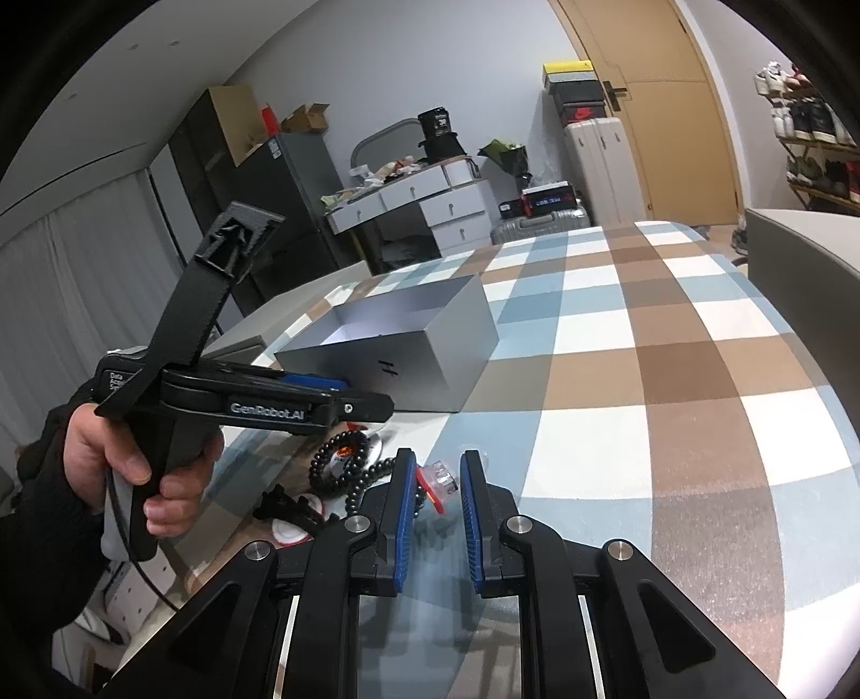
[request] the grey box at column 422, row 343 how wide
Use inches.
[reply] I'd put it at 6.0 in.
[request] Find the distance between the grey box at column 422, row 343 and the camera. Use inches.
[reply] Approximately 7.9 in.
